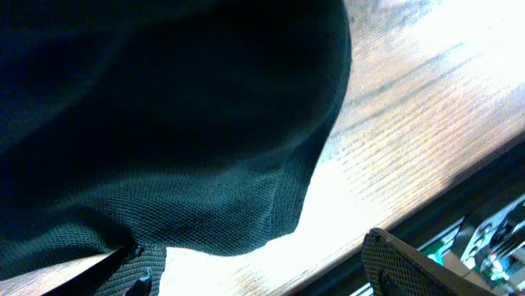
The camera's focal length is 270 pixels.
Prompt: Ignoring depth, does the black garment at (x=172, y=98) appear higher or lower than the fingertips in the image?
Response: higher

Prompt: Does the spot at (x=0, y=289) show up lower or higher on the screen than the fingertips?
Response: lower

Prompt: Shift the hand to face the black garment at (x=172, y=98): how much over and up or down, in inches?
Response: left by 0.9, then up by 2.1

